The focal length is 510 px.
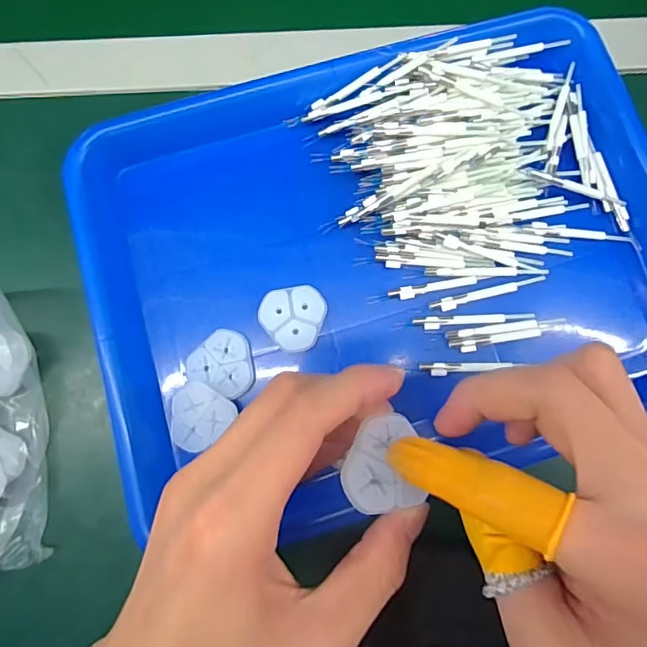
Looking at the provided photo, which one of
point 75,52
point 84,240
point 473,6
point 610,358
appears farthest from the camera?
point 473,6

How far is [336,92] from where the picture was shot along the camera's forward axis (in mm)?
297

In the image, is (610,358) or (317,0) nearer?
(610,358)

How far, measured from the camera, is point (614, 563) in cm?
14.8

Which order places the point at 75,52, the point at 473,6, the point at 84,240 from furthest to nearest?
the point at 473,6 → the point at 75,52 → the point at 84,240

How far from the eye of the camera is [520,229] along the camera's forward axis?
0.292m

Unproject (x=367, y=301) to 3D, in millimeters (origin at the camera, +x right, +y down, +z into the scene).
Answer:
(26, -14, 297)

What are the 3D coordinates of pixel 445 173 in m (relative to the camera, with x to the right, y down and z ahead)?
(0.067, -0.083, 0.272)

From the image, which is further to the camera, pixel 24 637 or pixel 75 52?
pixel 75 52

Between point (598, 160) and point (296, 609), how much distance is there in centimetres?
29.0

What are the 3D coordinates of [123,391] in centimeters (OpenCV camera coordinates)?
(-10.5, 3.4, 27.5)

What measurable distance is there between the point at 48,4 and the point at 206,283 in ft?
2.211

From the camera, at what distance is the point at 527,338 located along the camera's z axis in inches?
11.59

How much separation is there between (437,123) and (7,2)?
28.17 inches

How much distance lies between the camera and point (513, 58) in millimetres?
304

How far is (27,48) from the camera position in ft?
1.075

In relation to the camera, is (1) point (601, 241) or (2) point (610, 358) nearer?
(2) point (610, 358)

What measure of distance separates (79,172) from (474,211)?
0.226m

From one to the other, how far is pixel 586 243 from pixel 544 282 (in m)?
0.036

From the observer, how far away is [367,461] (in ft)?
0.667

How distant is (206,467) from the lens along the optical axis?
0.185 meters

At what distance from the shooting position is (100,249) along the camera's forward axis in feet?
0.933

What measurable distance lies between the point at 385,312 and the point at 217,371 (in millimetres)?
101
